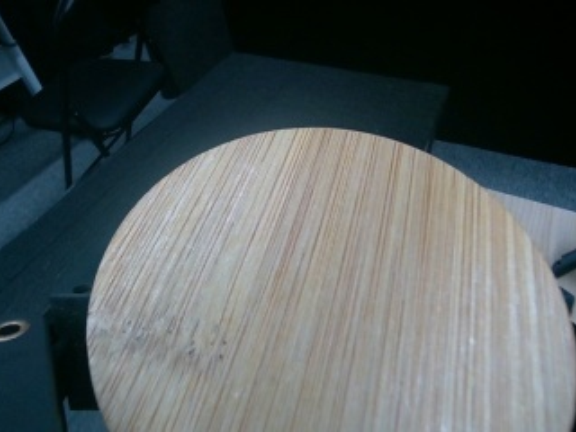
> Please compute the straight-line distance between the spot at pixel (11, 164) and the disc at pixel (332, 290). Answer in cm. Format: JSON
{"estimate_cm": 203.7}
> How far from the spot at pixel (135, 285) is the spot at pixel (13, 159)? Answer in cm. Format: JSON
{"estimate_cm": 204.5}
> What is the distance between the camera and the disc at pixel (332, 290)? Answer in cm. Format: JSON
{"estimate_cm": 6.7}
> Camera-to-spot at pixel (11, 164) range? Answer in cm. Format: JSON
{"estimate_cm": 165.3}
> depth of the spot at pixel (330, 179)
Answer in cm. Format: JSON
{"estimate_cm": 8.1}
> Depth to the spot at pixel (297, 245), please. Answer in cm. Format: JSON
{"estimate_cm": 7.2}
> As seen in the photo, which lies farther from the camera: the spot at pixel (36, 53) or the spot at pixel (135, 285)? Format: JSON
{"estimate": "spot at pixel (36, 53)"}
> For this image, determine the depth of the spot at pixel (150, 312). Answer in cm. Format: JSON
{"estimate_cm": 6.5}
